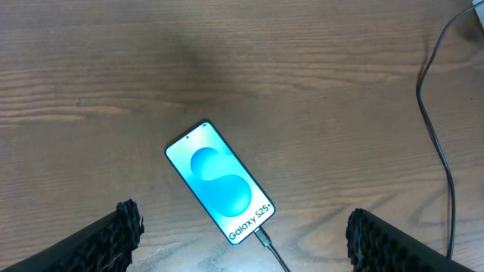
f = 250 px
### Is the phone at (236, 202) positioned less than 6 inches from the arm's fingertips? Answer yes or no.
No

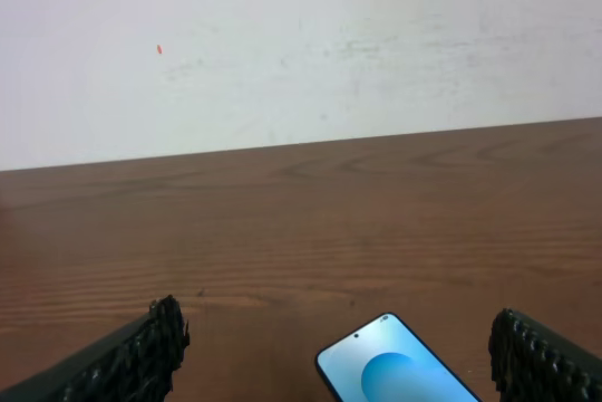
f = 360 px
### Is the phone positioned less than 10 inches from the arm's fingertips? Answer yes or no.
Yes

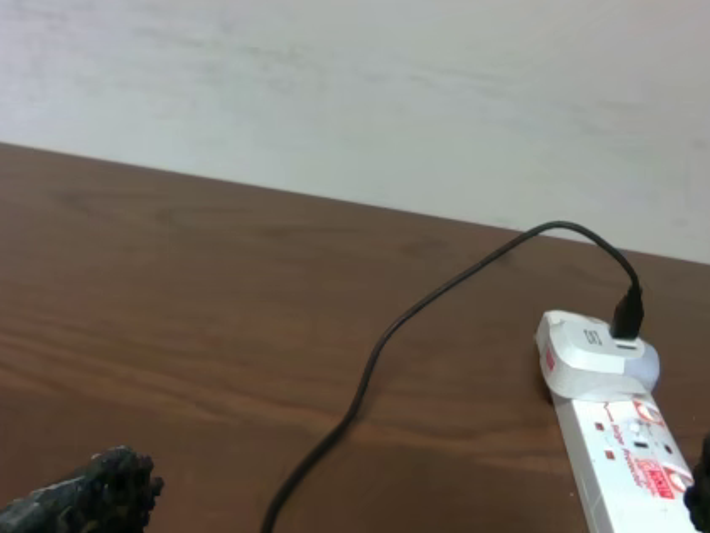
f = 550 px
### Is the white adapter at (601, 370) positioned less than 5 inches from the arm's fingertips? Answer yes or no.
No

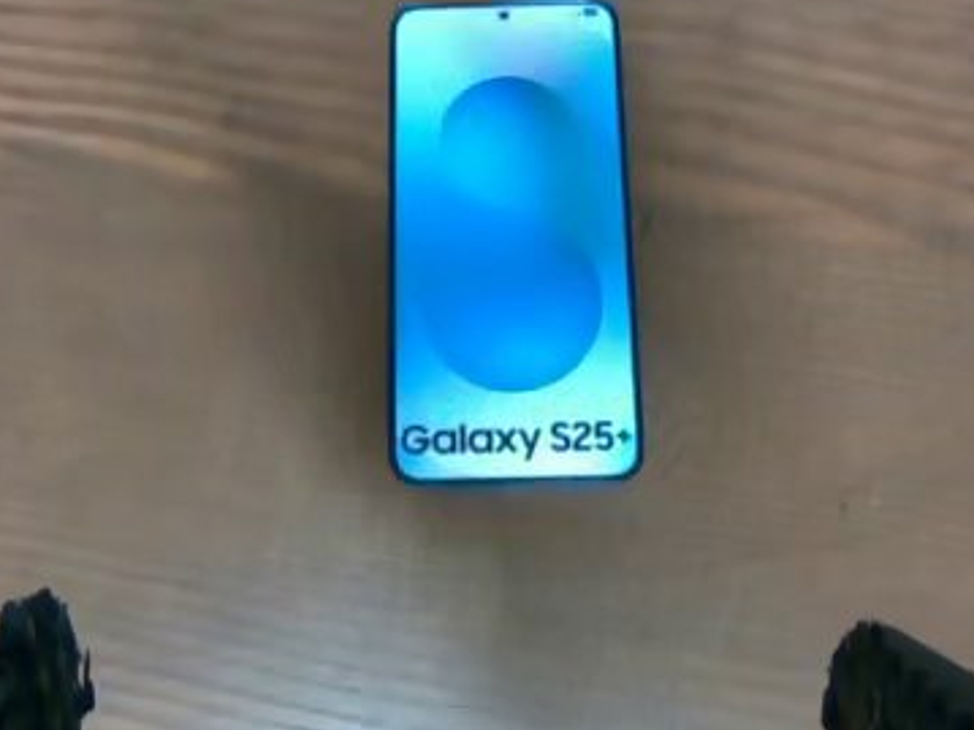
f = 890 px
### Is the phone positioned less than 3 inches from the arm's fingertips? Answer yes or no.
No

